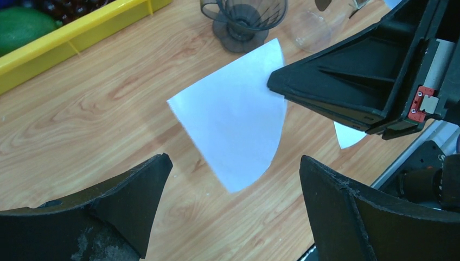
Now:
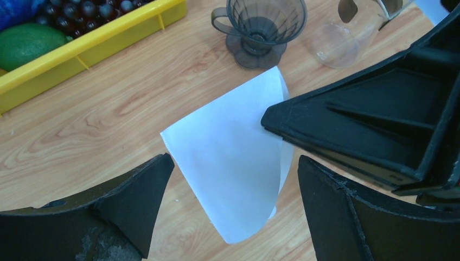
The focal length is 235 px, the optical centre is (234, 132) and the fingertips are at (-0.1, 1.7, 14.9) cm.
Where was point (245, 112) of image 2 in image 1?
[251, 77]
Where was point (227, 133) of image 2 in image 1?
[234, 95]
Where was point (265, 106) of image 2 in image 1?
[269, 71]
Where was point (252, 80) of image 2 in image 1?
[255, 50]
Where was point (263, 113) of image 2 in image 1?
[268, 77]
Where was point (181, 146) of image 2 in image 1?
[190, 110]
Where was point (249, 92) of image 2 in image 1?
[253, 60]
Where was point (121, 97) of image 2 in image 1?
[114, 81]
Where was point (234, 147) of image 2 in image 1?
[240, 106]
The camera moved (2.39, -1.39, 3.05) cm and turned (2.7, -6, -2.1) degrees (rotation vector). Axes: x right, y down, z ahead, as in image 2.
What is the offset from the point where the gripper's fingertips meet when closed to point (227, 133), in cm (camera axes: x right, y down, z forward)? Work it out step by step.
Same point in image 1: (234, 95)
Lens distortion: small
With the camera's turn undone = (234, 95) rotated by (-2.7, 6, 2.1) degrees = (260, 107)
Parallax in x = 260 - 227 = 33 px
Pixels from centre = 260 - 234 = 26 px
Depth = (focal length * move right - pixels from centre * move ahead) / parallax = (235 * 2.39 - 26 * 3.05) / 33 = (561.65 - 79.3) / 33 = 482.35 / 33 = 14.6 cm
Right of the camera = (x - centre x) * depth / focal length = (227 - 234) * 14.6 / 235 = -0.4 cm
Down from the camera = (y - centre y) * depth / focal length = (133 - 132) * 14.6 / 235 = 0.1 cm
From the fingertips = (right, down, depth) - fingertips = (-0.4, 0.1, 14.6) - (-0.1, 1.7, 14.9) = (-0.3, -1.6, -0.3) cm
If I closed now, would that point be between the fingertips? maybe
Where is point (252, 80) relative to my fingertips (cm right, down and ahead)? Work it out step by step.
Same point in image 1: (255, 50)
Lens distortion: small
With the camera's turn undone = (255, 50) rotated by (-2.7, 6, 2.1) degrees = (282, 62)
Parallax in x = 282 - 252 = 30 px
Pixels from centre = 282 - 234 = 48 px
Depth = (focal length * move right - pixels from centre * move ahead) / parallax = (235 * 2.39 - 48 * 3.05) / 30 = (561.65 - 146.4) / 30 = 415.25 / 30 = 13.8 cm
Right of the camera = (x - centre x) * depth / focal length = (252 - 234) * 13.8 / 235 = 1.1 cm
Down from the camera = (y - centre y) * depth / focal length = (80 - 132) * 13.8 / 235 = -3.1 cm
From the fingertips = (right, down, depth) - fingertips = (1.1, -3.1, 13.8) - (-0.1, 1.7, 14.9) = (1.2, -4.8, -1.1) cm
If I closed now, would that point be between the fingertips? no
